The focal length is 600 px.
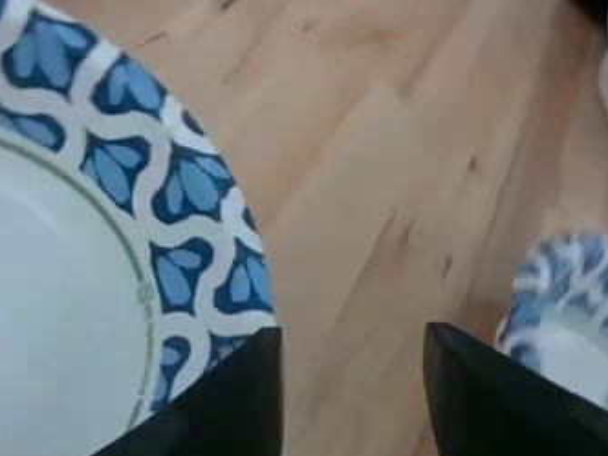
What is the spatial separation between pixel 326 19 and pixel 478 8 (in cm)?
16.3

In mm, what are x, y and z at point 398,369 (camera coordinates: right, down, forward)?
(39, 58, 242)

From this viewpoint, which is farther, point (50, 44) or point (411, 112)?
point (411, 112)

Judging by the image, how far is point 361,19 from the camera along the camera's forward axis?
34.5 centimetres

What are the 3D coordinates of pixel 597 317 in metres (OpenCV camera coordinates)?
(0.149, 0.046, 0.301)

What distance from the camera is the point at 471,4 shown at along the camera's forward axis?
0.430m

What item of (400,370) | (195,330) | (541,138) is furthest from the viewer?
(541,138)

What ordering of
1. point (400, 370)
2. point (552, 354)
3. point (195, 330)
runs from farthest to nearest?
point (552, 354)
point (400, 370)
point (195, 330)

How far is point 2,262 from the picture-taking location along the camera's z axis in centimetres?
17.8

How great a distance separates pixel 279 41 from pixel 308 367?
0.164 metres

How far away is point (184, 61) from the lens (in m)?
0.255

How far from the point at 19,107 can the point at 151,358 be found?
0.087 meters

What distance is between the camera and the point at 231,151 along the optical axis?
0.811ft

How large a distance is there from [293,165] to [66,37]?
0.371 feet

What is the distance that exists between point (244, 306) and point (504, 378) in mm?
96

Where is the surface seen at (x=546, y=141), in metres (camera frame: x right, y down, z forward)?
(0.161, -0.057, 0.397)

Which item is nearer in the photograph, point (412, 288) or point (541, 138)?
point (412, 288)

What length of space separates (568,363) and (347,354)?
0.434ft

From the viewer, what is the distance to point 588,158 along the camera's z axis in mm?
421

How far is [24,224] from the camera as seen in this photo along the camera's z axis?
0.187m

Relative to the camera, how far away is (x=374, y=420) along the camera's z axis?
0.224 m

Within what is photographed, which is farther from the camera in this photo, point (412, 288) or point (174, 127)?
point (412, 288)

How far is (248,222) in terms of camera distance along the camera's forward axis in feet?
0.586
